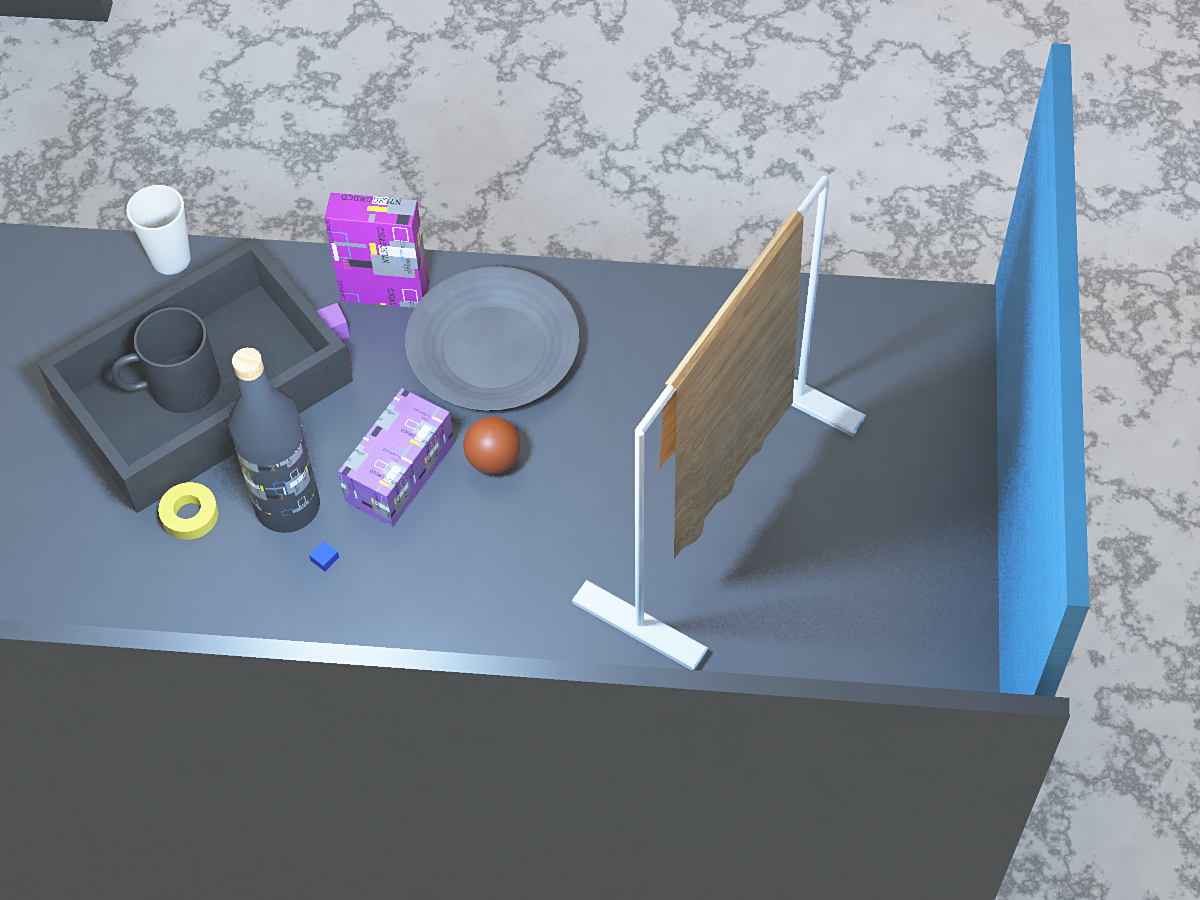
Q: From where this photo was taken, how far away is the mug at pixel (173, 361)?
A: Its depth is about 8.5ft.
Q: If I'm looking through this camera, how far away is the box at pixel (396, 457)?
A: Its depth is about 8.0ft.
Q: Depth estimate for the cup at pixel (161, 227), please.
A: 8.4ft from the camera.
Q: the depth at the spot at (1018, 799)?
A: 7.1ft from the camera.
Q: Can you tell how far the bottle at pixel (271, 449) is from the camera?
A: Somewhere near 7.6ft.
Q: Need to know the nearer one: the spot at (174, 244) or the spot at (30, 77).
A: The nearer one is the spot at (174, 244).
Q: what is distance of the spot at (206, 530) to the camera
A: 8.1ft, roughly.
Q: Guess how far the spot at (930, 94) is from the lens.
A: Its depth is about 12.8ft.
